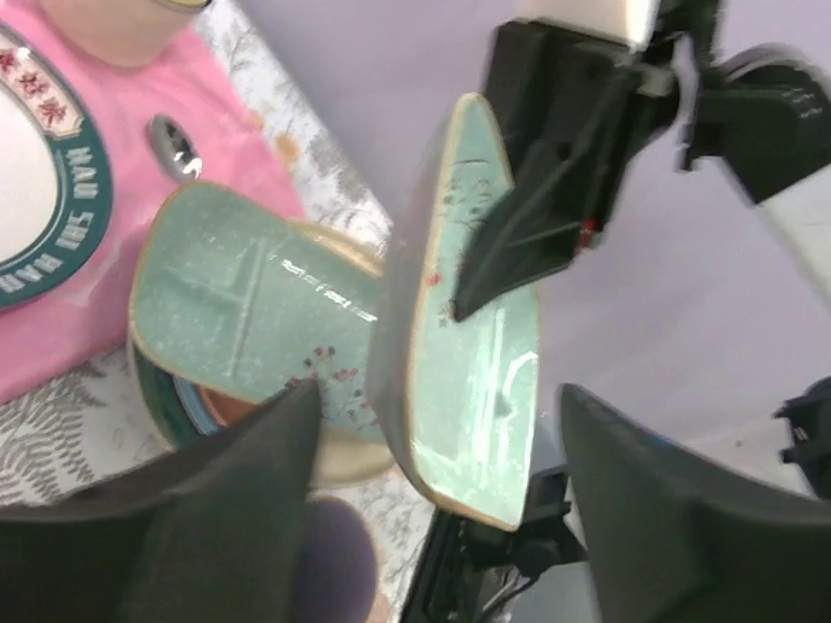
The plate located at x=54, y=171: how far in front of the fingers, along the direction the hand points?
About 21.7 cm.
Which way is the plate located at x=54, y=171 from the fingertips, left or right, and how far?
24.8 cm to the left.
